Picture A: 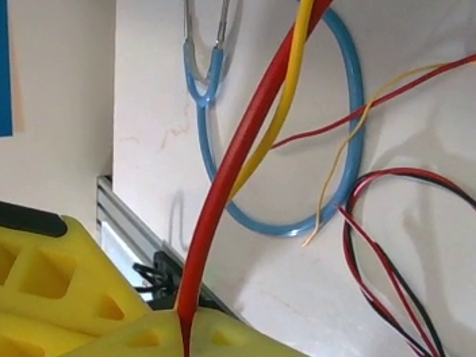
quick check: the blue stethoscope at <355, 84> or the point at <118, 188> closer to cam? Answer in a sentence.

Comparing the blue stethoscope at <355, 84> with the point at <118, 188>, the nearer to the camera is the blue stethoscope at <355, 84>.

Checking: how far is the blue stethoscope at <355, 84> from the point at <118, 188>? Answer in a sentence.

The distance of the blue stethoscope at <355, 84> from the point at <118, 188> is about 46.8 cm.

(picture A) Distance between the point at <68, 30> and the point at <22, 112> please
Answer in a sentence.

The vector from the point at <68, 30> to the point at <22, 112> has a length of 13.0 cm.

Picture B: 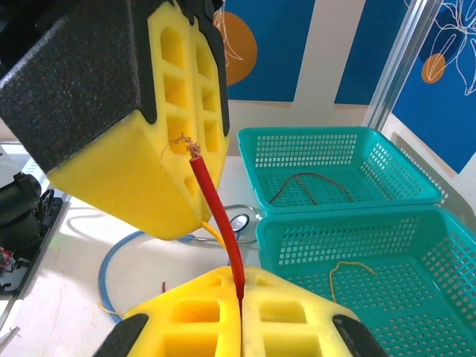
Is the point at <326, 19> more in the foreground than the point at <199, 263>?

no

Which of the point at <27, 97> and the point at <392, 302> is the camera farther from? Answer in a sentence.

Of the point at <27, 97> and the point at <392, 302>, the one sitting further away is the point at <392, 302>.

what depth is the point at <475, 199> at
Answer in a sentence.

Seen from the camera, the point at <475, 199> lies at a depth of 51.8 cm.

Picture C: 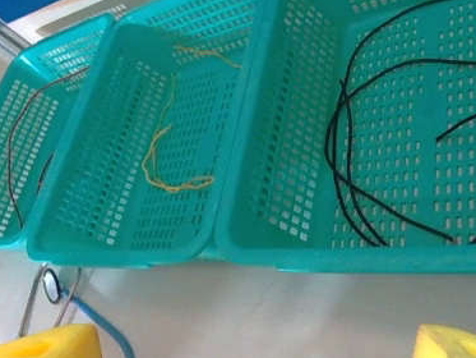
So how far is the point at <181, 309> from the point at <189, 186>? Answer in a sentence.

The Euclidean distance from the point at <181, 309> to the point at <189, 186> measures 14.3 cm.

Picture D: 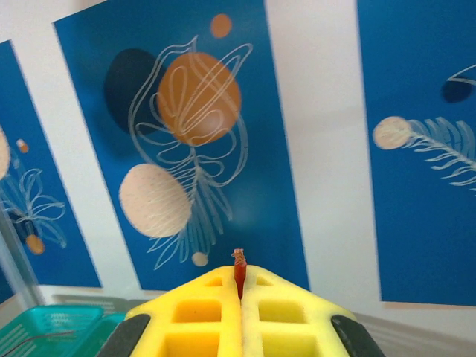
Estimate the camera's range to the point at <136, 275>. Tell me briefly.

The scene depth at the point at <136, 275> is 71.2 cm.

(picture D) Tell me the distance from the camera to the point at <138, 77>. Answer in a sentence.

Judging by eye, the point at <138, 77> is 54.3 cm from the camera.

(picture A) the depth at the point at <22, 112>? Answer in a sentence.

In camera coordinates, the point at <22, 112> has a depth of 70.0 cm.

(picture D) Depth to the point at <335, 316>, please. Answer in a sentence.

The distance from the camera to the point at <335, 316> is 6.4 cm.

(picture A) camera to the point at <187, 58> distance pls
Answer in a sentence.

The photo places the point at <187, 58> at a depth of 52.0 cm.

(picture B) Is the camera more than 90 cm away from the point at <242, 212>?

no

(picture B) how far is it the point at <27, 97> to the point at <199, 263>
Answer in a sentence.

The vector from the point at <27, 97> to the point at <199, 263> has a length of 45.4 cm.

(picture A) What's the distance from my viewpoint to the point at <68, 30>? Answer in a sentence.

The z-distance from the camera to the point at <68, 30> is 69.4 cm.

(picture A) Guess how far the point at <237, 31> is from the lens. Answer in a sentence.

The distance between the camera and the point at <237, 31> comes out to 45.4 cm.

